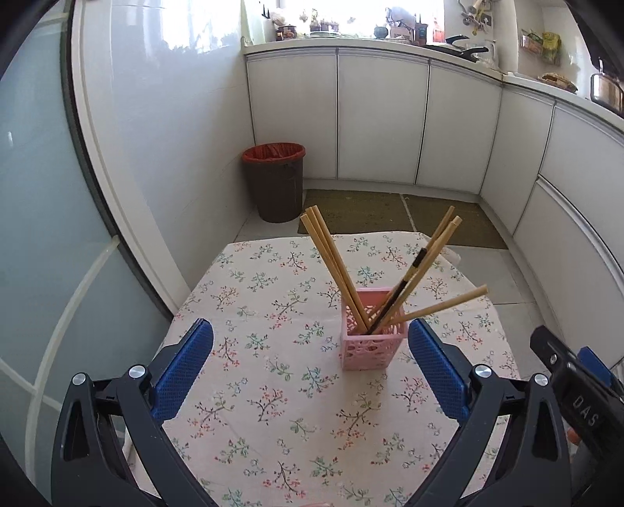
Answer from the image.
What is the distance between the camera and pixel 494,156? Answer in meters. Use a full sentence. Pixel 494,156 sits 0.872 m from the camera.
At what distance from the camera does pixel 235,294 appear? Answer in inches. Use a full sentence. Pixel 235,294 appears at a camera distance of 16.9 in.
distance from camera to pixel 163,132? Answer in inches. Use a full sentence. Seen from the camera, pixel 163,132 lies at a depth of 17.9 in.
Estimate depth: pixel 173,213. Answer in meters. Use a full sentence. Pixel 173,213 lies at roughly 0.555 m from the camera.
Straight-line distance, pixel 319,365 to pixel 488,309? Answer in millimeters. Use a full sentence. The vector from pixel 319,365 to pixel 488,309 has a length of 337 mm.
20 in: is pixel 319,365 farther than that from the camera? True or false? False.
